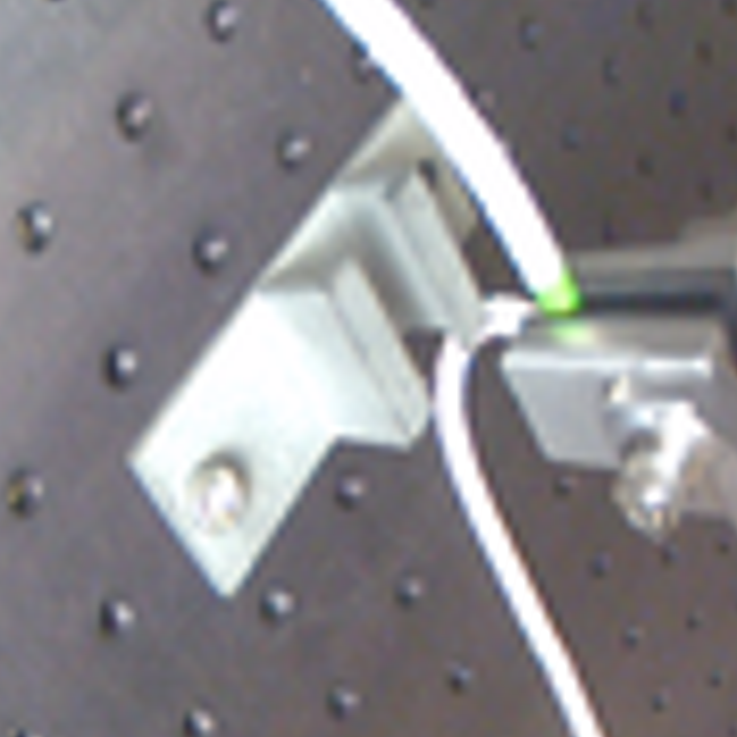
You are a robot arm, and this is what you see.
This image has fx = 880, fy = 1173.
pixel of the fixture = <330, 330>
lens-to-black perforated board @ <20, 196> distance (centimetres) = 14.3
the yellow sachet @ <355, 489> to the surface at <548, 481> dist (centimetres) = not in view
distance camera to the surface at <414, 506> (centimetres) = 19.7
